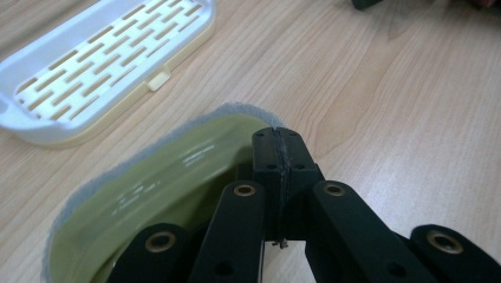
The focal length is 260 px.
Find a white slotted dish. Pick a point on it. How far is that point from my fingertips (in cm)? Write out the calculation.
Where the fingertips would meet: pixel (272, 158), depth ≈ 11.4 cm
White slotted dish: pixel (84, 72), depth ≈ 17.2 cm
Forward = object depth − fingertip depth = 17.2 − 11.4 = 5.8 cm
Right of the fingertips ≈ -12.2 cm
Down from the fingertips ≈ -5.4 cm
Total distance = √(forward² + right² + down²) = √(5.8² + (-12.2)² + (-5.4)²) = 14.5 cm
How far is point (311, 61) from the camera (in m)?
0.196
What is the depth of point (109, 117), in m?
0.166
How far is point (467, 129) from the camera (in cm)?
17.2
